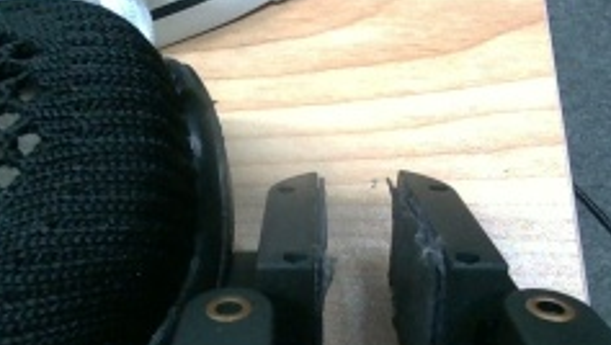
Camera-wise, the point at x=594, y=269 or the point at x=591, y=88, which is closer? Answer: Should be the point at x=594, y=269.
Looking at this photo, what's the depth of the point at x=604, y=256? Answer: 77.7 cm from the camera.
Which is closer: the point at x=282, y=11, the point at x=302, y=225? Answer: The point at x=302, y=225 is the nearer one.
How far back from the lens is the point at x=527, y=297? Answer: Its depth is about 7.0 cm.
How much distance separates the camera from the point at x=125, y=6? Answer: About 12.3 cm.
